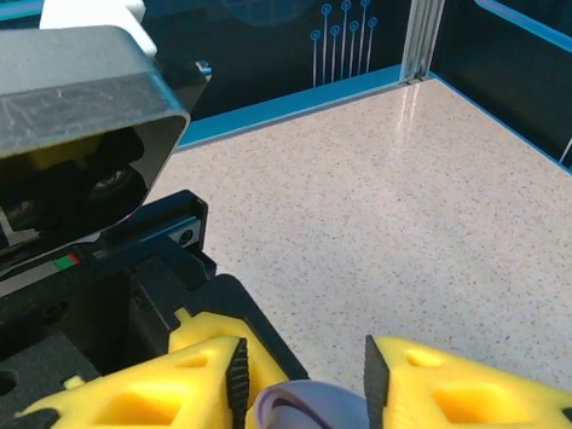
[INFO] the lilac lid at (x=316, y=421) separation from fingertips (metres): 0.016
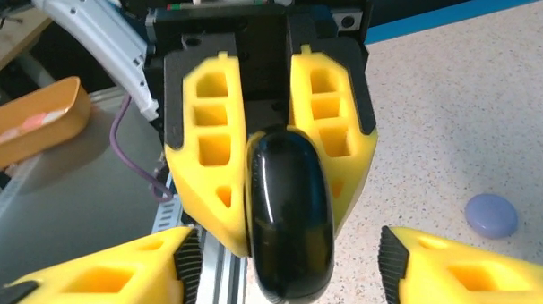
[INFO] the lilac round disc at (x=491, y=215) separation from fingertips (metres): 0.356
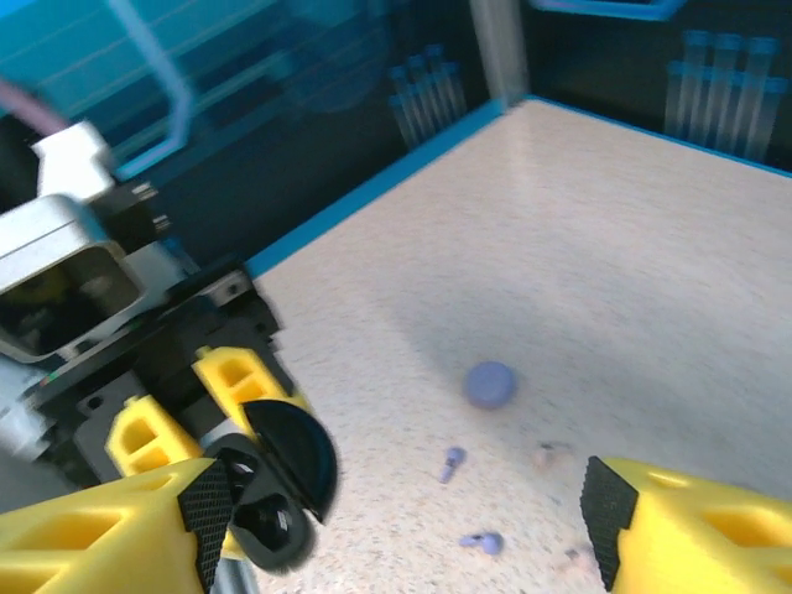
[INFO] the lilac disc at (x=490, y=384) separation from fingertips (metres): 0.390
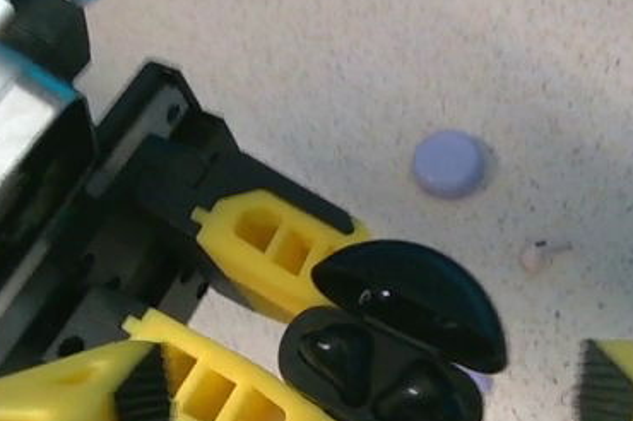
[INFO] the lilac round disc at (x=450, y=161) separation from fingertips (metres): 0.371
